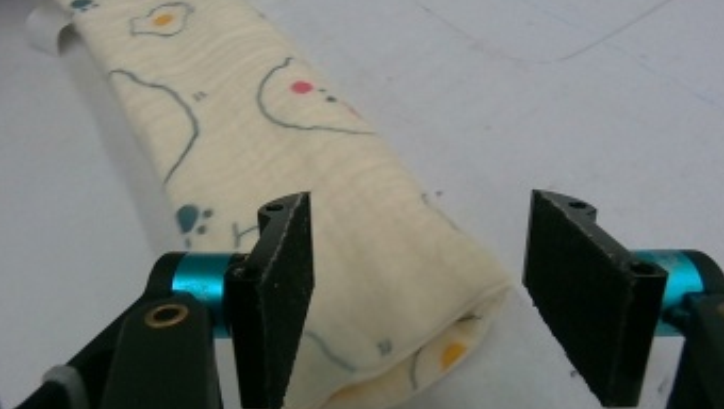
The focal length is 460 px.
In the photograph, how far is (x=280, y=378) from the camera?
0.072 meters

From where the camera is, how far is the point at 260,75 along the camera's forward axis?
178mm

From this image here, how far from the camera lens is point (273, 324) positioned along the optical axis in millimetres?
71

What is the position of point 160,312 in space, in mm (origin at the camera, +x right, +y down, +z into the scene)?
(-29, 16, 67)

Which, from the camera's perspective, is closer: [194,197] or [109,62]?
[194,197]

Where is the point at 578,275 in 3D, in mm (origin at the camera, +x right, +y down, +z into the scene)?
(38, 13, 80)

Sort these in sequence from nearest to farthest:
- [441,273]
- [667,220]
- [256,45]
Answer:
[441,273]
[667,220]
[256,45]

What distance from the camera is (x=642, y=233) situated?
0.139 meters

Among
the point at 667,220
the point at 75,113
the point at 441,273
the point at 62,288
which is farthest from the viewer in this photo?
the point at 75,113

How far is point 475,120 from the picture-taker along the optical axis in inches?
6.95

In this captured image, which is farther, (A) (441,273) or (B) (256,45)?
(B) (256,45)

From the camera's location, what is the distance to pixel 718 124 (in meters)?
0.158

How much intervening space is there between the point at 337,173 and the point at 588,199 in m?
0.083

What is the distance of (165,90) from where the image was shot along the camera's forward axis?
189mm

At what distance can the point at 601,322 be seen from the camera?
0.241 ft

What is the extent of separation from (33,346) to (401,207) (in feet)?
0.426

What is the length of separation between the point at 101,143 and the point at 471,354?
177 mm

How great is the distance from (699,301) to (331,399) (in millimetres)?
70

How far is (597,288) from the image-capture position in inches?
2.94

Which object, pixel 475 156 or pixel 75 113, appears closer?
pixel 475 156

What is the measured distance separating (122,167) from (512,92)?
6.33 inches

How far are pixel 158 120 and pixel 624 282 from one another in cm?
16.7

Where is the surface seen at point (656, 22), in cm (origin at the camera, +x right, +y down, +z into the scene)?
(12.5, -7.7, 19.3)
